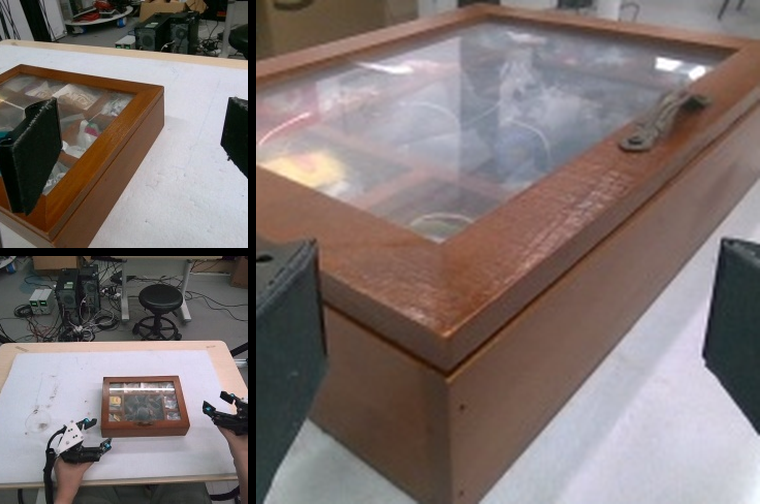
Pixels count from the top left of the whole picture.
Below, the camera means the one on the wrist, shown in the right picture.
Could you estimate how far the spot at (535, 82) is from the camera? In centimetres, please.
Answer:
26.3
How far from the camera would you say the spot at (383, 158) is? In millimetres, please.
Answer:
195
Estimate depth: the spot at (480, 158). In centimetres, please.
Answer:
19.7
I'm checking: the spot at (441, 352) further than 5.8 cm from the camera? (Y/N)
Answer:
Y
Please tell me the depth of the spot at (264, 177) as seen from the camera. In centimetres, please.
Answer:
15.7
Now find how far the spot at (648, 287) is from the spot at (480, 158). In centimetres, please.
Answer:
7.3
